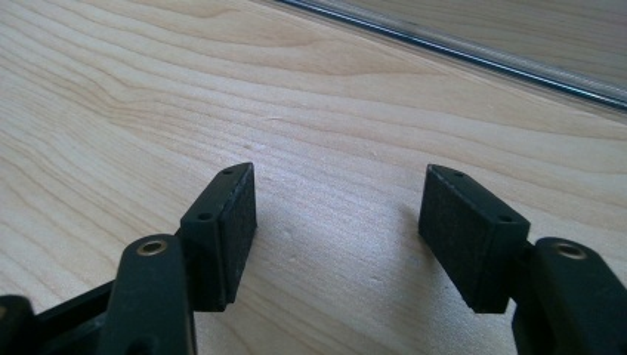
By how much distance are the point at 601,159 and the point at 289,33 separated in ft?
0.453

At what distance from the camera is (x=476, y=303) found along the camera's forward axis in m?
0.071

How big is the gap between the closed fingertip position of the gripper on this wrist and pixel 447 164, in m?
0.043

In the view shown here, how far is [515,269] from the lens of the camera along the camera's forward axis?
0.068 m

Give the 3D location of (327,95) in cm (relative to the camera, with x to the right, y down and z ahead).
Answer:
(0.6, -3.5, 13.4)

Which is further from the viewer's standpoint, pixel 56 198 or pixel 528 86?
pixel 528 86

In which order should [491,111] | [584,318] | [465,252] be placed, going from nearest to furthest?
[584,318] → [465,252] → [491,111]

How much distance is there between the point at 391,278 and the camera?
0.097 metres

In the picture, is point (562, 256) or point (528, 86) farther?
point (528, 86)

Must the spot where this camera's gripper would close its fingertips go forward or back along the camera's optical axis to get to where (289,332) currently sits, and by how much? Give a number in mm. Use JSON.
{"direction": "back", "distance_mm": 22}

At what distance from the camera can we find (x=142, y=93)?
0.441 feet

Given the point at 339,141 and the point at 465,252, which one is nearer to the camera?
the point at 465,252

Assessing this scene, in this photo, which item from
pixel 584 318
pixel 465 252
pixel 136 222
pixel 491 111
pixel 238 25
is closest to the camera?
pixel 584 318

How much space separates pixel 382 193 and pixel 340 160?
0.063ft

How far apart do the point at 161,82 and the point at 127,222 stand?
64 millimetres

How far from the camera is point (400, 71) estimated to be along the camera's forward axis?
140 millimetres

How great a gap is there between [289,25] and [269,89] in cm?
4.3

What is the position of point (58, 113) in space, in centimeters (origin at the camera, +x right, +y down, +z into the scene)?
(-10.3, -2.7, 12.9)

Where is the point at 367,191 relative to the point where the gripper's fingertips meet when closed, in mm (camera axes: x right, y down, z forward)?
(10, -4, 0)

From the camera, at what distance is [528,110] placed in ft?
0.426

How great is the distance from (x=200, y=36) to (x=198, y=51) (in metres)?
0.010

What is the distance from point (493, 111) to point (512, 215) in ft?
0.253

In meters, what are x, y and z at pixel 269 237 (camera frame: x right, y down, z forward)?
(-0.014, 0.019, 0.104)

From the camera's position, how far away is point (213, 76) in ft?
0.457

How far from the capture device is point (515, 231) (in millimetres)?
66

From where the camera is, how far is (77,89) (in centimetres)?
13.6

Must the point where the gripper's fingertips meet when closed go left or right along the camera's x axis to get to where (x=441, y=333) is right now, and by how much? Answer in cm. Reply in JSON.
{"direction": "right", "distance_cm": 2.7}
